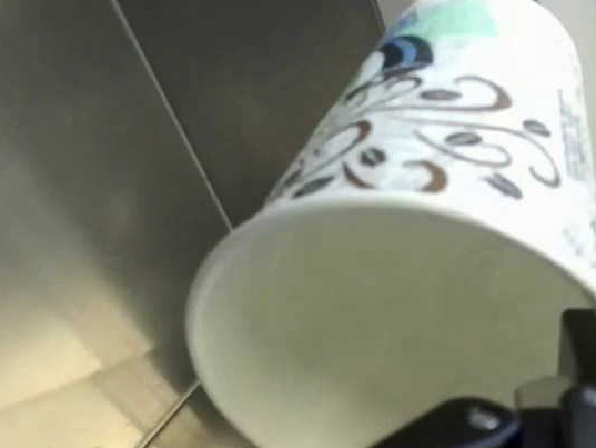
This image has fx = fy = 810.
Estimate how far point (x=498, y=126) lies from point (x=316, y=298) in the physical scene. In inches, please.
1.9 inches.
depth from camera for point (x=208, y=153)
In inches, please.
17.6 inches.
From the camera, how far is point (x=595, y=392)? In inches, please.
4.7 inches.
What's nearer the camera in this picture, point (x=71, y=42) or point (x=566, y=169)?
Point (x=566, y=169).
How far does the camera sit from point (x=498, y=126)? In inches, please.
5.9 inches.
